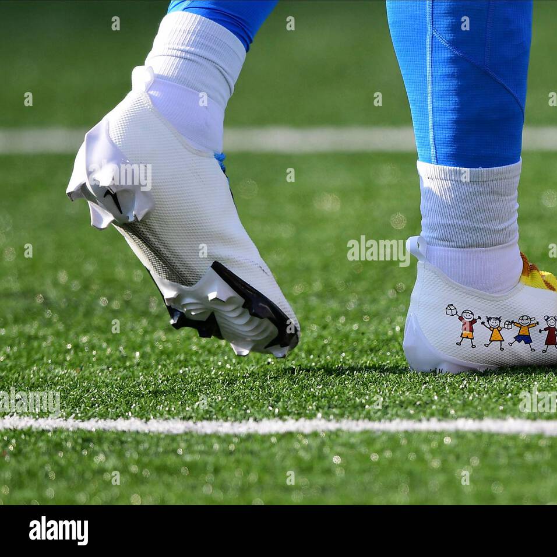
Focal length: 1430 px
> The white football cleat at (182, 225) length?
0.31 m
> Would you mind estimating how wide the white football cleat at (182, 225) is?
0.12 m
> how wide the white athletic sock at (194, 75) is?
0.09 m
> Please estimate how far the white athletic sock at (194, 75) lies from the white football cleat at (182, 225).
0.16 m
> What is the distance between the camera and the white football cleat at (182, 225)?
1.50 m
